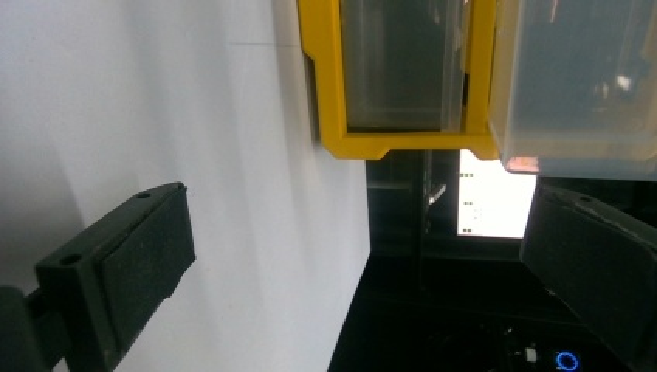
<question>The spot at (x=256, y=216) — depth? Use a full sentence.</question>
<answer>The estimated depth of the spot at (x=256, y=216) from the camera is 7.0 inches.</answer>
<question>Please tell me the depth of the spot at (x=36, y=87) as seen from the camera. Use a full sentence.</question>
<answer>The picture puts the spot at (x=36, y=87) at a depth of 3.0 inches.</answer>
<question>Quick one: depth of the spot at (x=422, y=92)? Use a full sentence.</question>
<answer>The spot at (x=422, y=92) appears at a camera distance of 8.8 inches.</answer>
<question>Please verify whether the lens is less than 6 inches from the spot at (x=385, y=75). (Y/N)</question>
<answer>N.</answer>
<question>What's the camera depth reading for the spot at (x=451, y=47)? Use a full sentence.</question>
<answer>By my estimate, the spot at (x=451, y=47) is 8.1 inches from the camera.</answer>
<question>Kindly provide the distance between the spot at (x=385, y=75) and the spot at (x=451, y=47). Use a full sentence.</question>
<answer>The real-world distance between the spot at (x=385, y=75) and the spot at (x=451, y=47) is approximately 1.7 inches.</answer>
